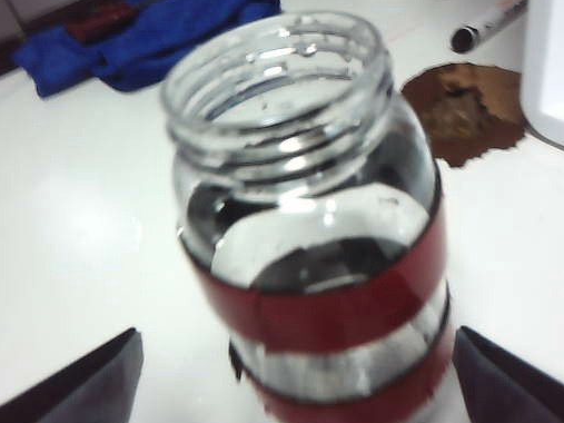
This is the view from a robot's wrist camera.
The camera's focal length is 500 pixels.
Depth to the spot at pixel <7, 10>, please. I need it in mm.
3214 mm
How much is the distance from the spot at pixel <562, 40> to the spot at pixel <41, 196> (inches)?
12.1 in
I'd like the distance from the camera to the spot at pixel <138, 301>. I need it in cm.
24.3 cm
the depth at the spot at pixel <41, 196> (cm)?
33.0 cm
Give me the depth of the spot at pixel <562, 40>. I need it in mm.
222 mm
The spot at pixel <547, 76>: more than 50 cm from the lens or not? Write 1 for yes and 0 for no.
0
